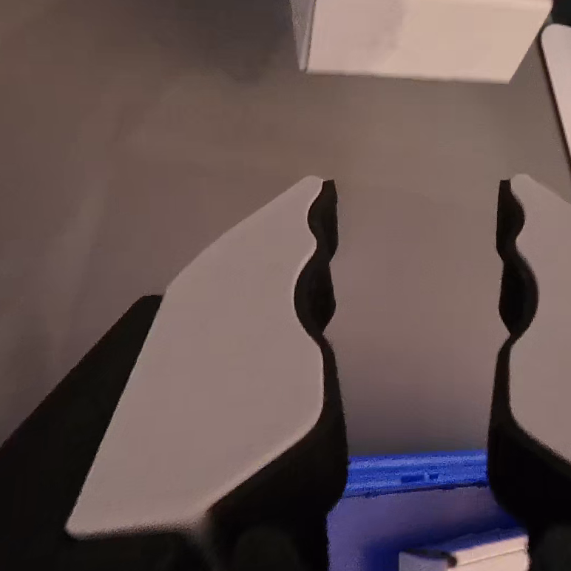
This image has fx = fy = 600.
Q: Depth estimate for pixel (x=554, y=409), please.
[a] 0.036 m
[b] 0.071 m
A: [b] 0.071 m
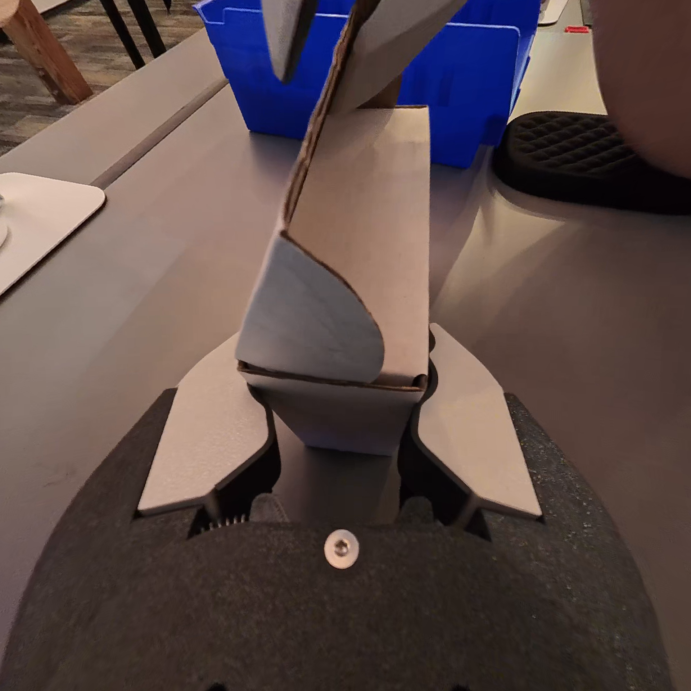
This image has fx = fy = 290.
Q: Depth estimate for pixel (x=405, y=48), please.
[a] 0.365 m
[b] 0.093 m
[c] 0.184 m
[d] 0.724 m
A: [b] 0.093 m
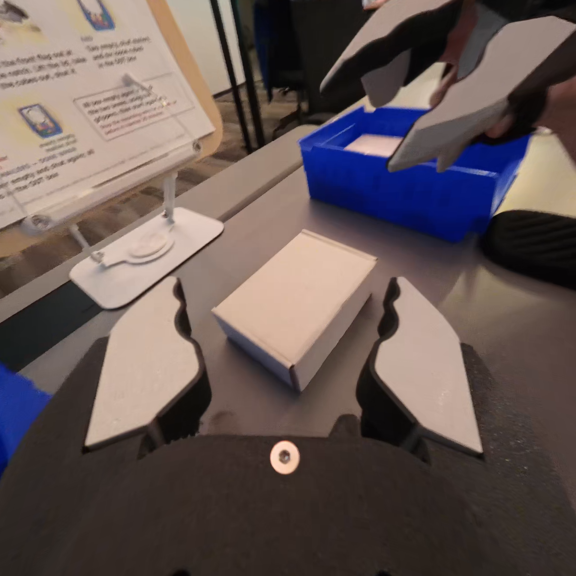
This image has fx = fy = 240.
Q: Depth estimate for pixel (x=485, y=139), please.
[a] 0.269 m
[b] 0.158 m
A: [b] 0.158 m
